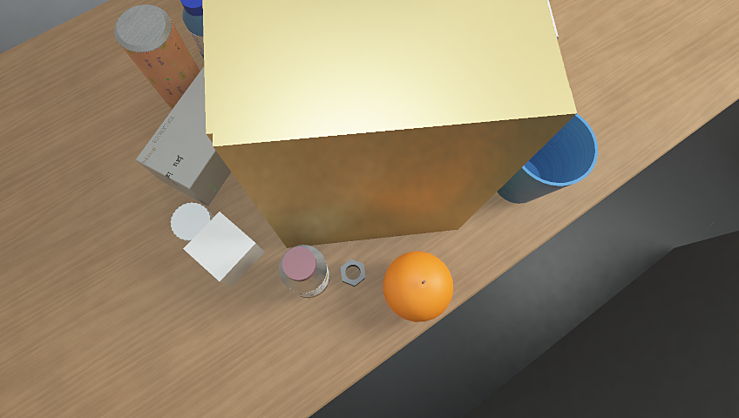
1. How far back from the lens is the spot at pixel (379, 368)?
110.6 centimeters
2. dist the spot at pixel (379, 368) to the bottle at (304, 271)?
78.4 centimeters
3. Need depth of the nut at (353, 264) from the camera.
49.6 centimeters
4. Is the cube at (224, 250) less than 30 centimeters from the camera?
no
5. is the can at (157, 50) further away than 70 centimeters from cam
no
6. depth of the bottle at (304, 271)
40.2 centimeters
